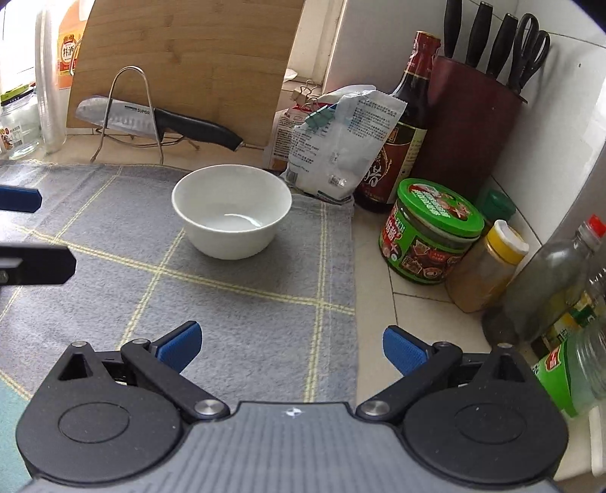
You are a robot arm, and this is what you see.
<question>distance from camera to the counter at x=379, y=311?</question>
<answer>Roughly 253 millimeters.</answer>
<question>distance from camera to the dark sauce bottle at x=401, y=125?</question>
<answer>Roughly 275 millimeters.</answer>
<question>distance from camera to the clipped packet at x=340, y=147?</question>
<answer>Roughly 310 millimeters.</answer>
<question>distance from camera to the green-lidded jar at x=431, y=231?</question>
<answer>Roughly 241 millimeters.</answer>
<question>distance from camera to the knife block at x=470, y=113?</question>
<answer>Roughly 252 millimeters.</answer>
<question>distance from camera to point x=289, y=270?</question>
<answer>Roughly 264 millimeters.</answer>
